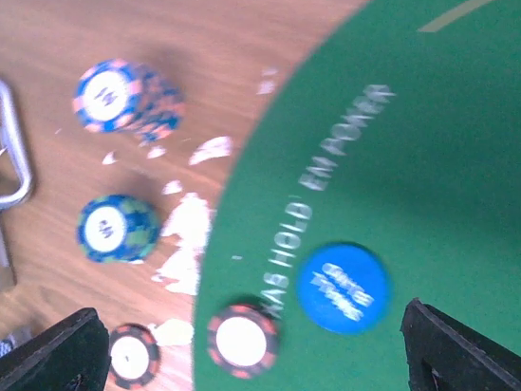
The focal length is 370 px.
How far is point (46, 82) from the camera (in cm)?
27.6
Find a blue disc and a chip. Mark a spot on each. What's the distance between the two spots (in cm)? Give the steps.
Blue disc: pixel (344, 284), depth ≈ 20.3 cm
Chip: pixel (243, 336), depth ≈ 20.8 cm
Offset in the image plane ≈ 6.3 cm
Depth offset = 20.8 - 20.3 = 0.5 cm
Total distance = √(offset in the image plane² + depth offset²) = √(6.3² + 0.5²) = 6.3 cm
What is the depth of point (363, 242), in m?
0.206
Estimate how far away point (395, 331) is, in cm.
19.8
